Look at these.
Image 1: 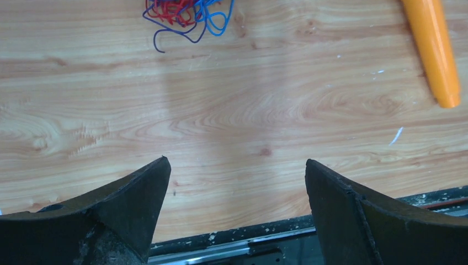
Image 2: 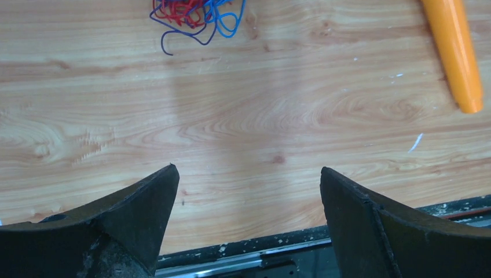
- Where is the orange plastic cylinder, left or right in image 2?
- Right.
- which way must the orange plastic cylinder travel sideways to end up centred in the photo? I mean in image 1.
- Left.
